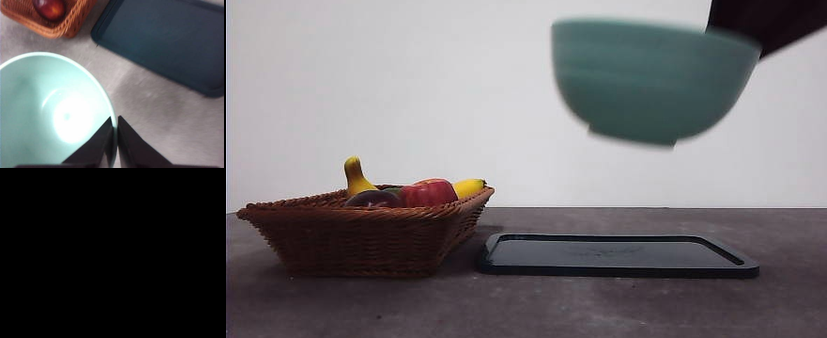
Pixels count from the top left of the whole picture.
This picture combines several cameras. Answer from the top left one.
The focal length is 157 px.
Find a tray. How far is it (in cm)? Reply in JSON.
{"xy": [168, 38], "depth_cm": 28.6}
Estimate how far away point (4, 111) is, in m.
0.138
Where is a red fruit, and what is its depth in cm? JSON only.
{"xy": [50, 7], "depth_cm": 30.8}
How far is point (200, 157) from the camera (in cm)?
23.1
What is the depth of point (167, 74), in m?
0.268
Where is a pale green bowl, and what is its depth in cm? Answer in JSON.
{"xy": [52, 112], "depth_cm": 16.4}
